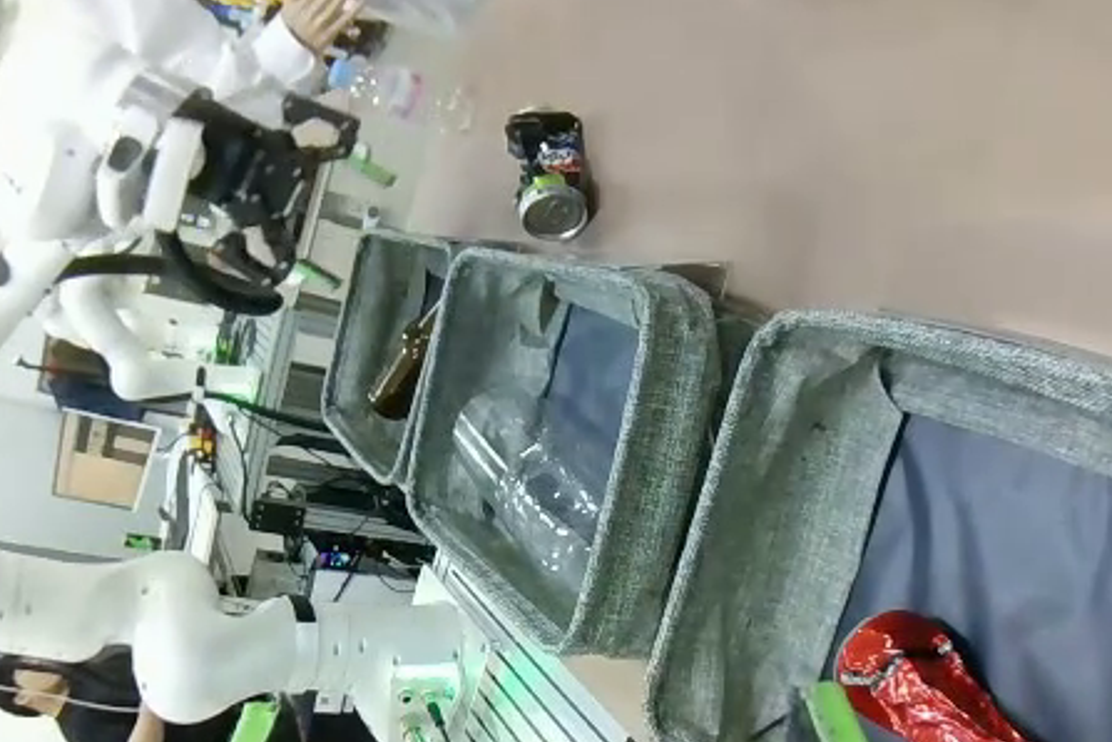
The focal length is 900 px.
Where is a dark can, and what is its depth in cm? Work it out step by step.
Pixel: (556, 202)
Endpoints: (520, 179), (589, 168)
Apparent size = √((589 − 520)² + (179 − 168)²) = 70 px
Physical size ≈ 5.8 cm
Depth = focal length × physical size / apparent size = 900 × 5.8 / 70 = 74.6 cm
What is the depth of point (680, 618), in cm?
43.9
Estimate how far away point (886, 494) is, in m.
0.419
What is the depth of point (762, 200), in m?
0.541
